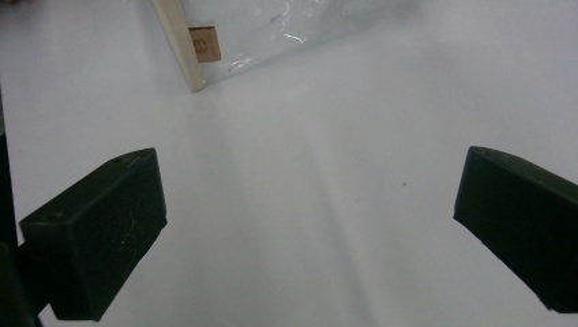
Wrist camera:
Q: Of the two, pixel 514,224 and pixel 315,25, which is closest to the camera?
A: Pixel 514,224
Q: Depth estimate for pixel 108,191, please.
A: Approximately 0.063 m
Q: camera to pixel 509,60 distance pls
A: Approximately 0.239 m
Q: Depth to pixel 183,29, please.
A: Approximately 0.193 m
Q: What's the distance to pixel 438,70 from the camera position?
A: Approximately 0.241 m
